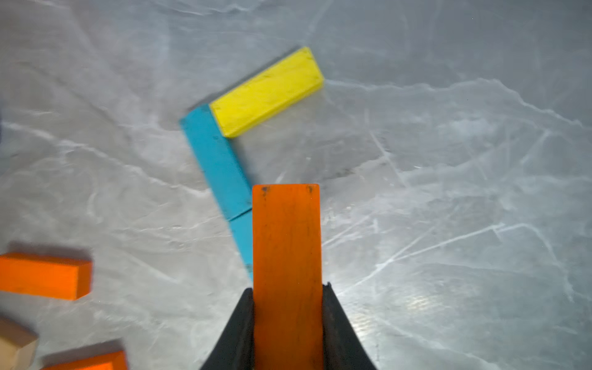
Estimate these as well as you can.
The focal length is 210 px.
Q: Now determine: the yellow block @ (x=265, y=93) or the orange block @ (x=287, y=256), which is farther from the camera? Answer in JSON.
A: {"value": "yellow block"}
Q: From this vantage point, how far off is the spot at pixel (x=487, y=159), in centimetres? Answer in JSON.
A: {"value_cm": 16.1}
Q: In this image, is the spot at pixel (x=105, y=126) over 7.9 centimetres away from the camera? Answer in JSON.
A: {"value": true}
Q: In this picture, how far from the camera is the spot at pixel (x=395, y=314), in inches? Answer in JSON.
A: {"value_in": 6.5}
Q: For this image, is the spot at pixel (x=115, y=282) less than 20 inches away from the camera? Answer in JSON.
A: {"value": true}
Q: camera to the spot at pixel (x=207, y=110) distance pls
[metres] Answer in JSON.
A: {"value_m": 0.171}
